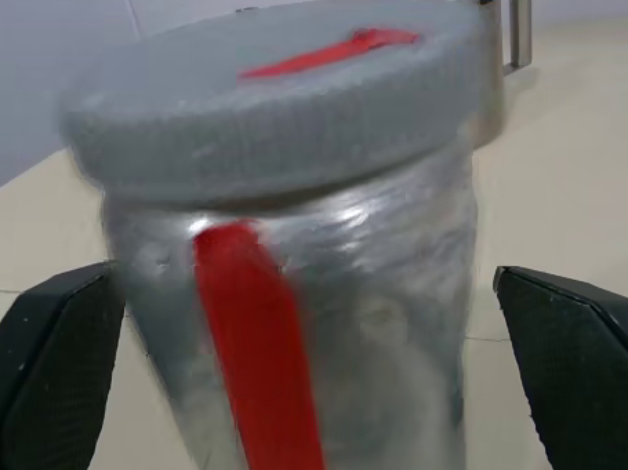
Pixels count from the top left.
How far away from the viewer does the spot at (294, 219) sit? About 2.5 inches.
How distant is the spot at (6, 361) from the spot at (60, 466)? About 0.6 inches.
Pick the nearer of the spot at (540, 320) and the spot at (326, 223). The spot at (326, 223).
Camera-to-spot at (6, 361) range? About 2.4 inches.
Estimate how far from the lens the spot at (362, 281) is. About 2.8 inches.
